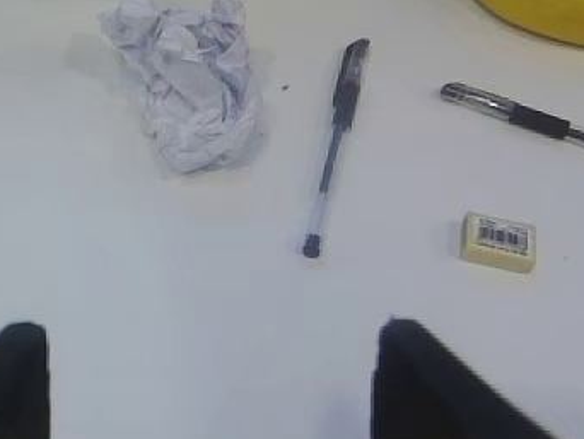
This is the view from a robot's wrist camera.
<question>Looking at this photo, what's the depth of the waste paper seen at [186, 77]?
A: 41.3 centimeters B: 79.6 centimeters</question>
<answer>A</answer>
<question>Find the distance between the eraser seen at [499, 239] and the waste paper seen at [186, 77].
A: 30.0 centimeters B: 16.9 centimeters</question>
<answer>B</answer>
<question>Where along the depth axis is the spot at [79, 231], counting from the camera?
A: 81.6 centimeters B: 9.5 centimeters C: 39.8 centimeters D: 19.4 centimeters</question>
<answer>C</answer>
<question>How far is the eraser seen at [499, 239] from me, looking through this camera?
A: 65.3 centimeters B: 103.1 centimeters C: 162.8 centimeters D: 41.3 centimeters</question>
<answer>D</answer>
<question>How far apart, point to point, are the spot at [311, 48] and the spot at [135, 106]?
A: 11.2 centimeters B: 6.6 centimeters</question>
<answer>A</answer>
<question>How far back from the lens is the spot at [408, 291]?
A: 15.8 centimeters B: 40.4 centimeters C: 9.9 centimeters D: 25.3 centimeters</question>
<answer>B</answer>
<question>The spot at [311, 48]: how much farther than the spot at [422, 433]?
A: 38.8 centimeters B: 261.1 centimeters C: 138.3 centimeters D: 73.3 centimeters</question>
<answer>A</answer>
